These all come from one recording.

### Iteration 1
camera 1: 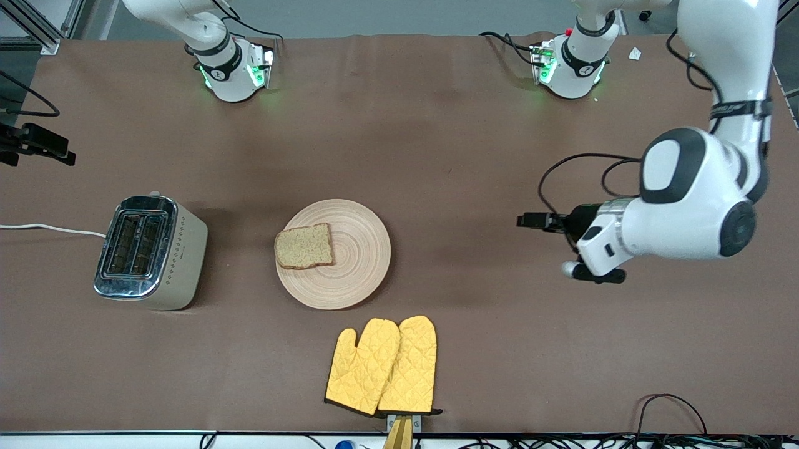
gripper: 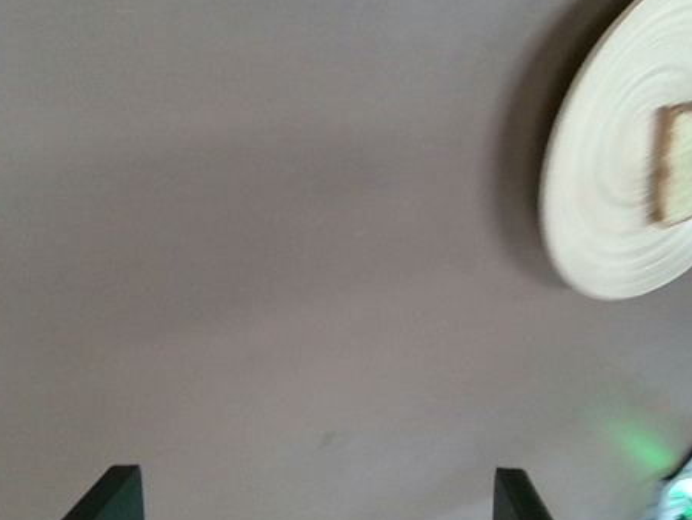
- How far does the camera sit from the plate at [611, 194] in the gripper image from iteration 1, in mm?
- Approx. 550 millimeters

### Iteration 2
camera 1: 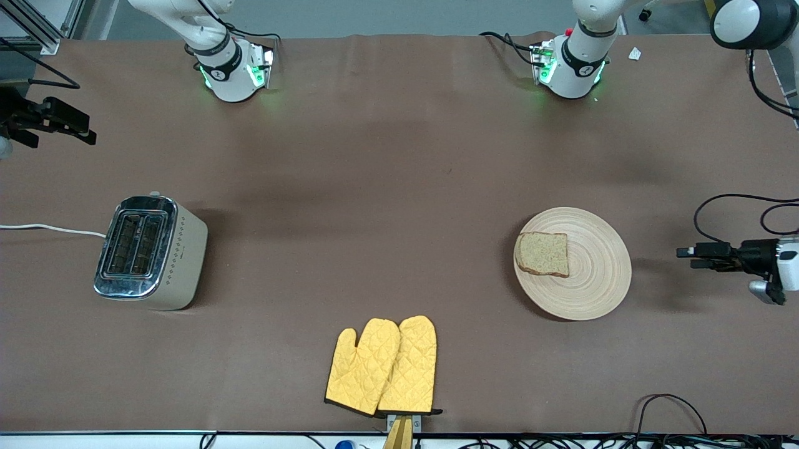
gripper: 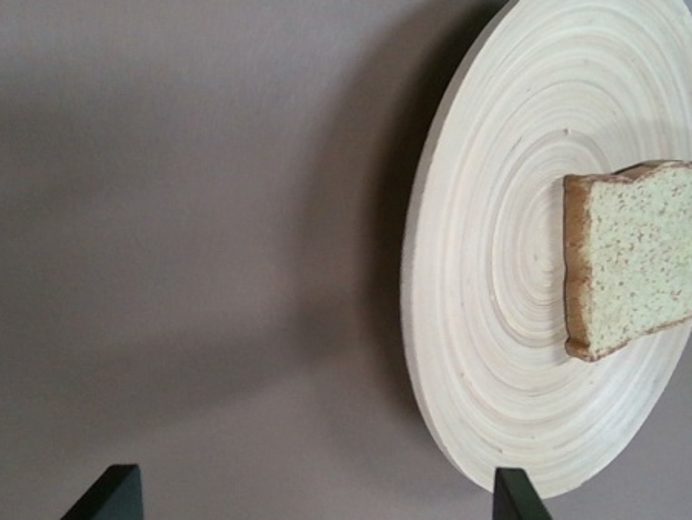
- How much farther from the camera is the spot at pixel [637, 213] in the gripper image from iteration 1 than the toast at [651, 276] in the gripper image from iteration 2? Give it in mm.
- 189 millimeters
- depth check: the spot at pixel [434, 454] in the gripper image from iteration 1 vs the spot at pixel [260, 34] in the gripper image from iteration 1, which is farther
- The spot at pixel [434, 454] in the gripper image from iteration 1
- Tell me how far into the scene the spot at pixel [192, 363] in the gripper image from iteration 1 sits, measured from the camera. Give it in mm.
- Approx. 441 millimeters
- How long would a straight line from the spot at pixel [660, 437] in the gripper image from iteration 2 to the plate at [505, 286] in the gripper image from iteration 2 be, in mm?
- Approx. 320 millimeters
